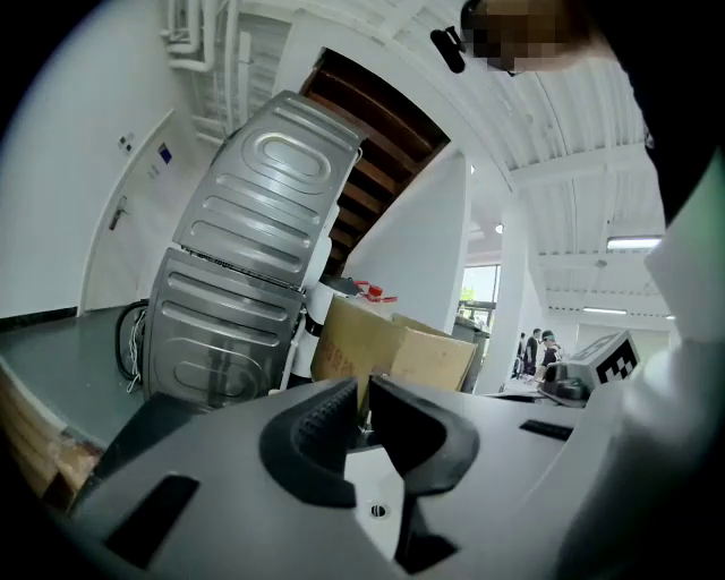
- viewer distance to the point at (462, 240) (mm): 1010
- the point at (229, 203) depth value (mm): 434
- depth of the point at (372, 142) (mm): 1183
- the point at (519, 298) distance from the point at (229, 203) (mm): 2020
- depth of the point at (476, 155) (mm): 1073
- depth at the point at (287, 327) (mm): 558
